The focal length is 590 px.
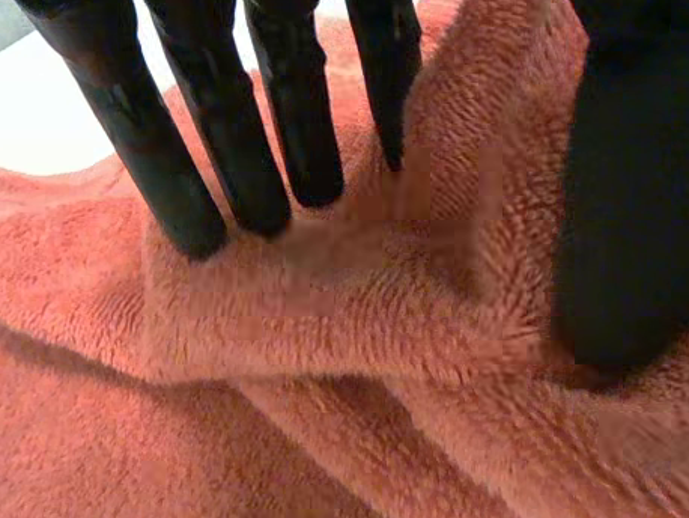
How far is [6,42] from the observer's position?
1.935 feet

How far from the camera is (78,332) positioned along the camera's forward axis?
17.9 centimetres

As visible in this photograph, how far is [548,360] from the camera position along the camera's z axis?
0.093m

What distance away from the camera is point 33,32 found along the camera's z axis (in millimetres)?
594

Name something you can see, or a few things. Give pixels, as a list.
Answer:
- towel (277, 503)

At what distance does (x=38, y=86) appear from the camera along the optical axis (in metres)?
0.489

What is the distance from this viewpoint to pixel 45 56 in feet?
1.748
